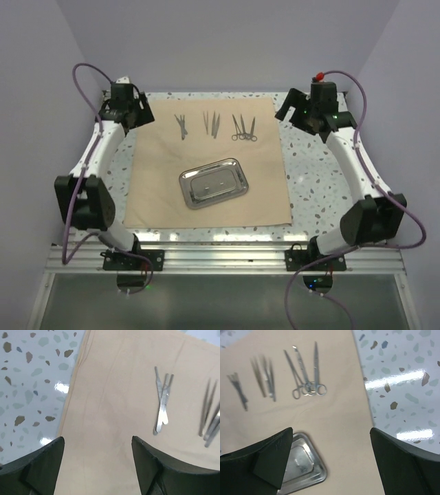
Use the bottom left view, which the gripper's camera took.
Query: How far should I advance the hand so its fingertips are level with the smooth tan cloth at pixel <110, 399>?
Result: about 0.14 m
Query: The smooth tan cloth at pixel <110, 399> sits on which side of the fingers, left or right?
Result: right
